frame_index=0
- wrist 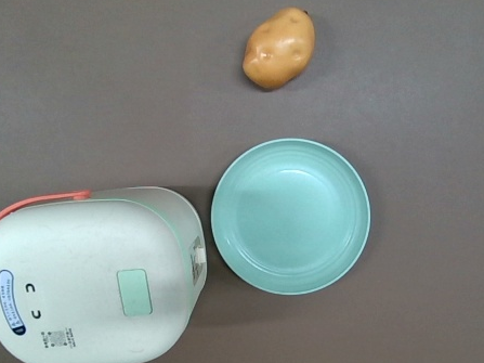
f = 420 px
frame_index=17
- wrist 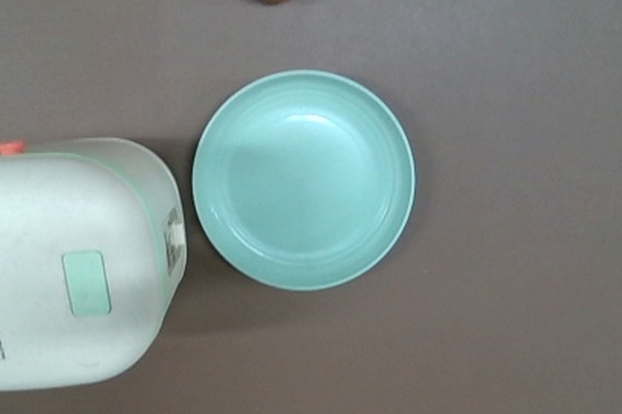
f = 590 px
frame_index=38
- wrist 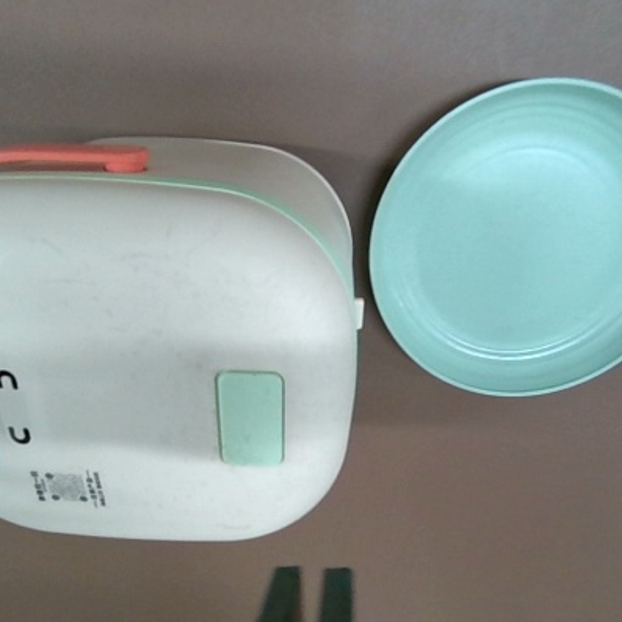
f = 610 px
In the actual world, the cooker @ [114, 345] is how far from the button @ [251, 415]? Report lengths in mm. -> Somewhere around 57 millimeters.
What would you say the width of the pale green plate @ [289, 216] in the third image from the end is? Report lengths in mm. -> Somewhere near 203 millimeters.
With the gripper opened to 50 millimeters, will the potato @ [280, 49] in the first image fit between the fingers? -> no
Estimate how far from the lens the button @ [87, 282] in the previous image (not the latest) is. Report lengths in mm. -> 379 millimeters or so.
